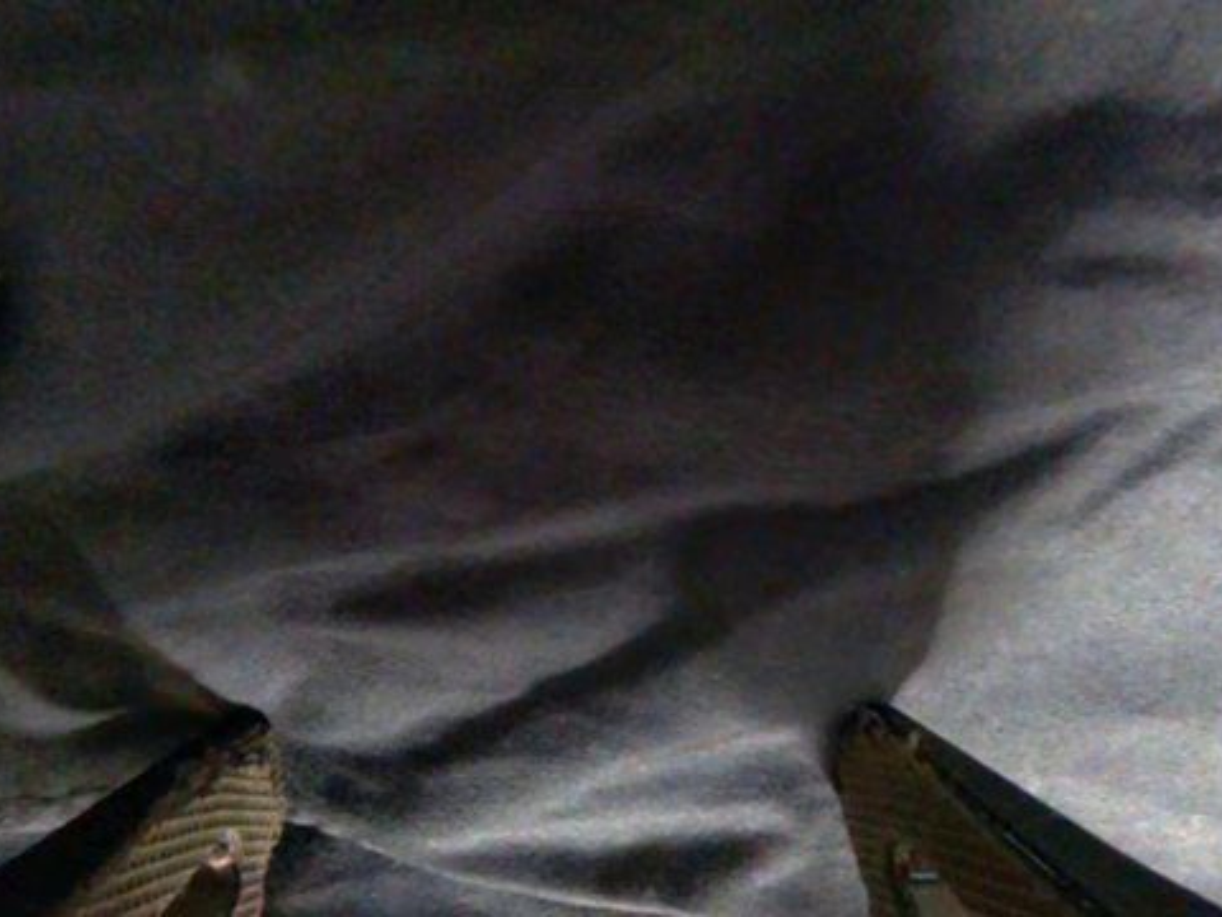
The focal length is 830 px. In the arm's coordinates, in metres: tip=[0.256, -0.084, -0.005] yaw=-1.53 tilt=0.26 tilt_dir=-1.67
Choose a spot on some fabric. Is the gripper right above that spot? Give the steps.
Fabric: pixel (647, 378)
Spot straight below the gripper: (550, 746)
Gap right in the image ≈ 0.010 m
Gap up in the image ≈ 0.045 m
Image right, in the arm's axes = (cos(yaw), sin(yaw)) = (cos(-1.53), sin(-1.53)) = (0.041, -0.999)
Image up, in the arm's axes = (-sin(yaw), cos(yaw)) = (0.999, 0.041)
Move = gap right × image right + gap up × image up = 0.010 × (0.041, -0.999) + 0.045 × (0.999, 0.041) = (0.045, -0.008) m
Target = tip + move = (0.256, -0.084) + (0.045, -0.008) = (0.301, -0.092) m
Distance to move = √(0.045² + (-0.008)²) = 0.046 m
Lined up (within 0.02 m)? 0.046 ≥ 0.02, so no
